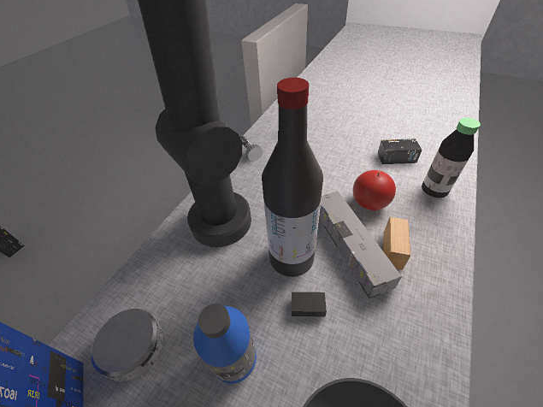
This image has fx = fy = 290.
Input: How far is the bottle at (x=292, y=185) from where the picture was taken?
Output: roughly 12.7in
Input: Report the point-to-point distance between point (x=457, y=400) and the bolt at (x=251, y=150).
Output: roughly 21.0in
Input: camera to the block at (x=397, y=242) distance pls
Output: roughly 17.6in
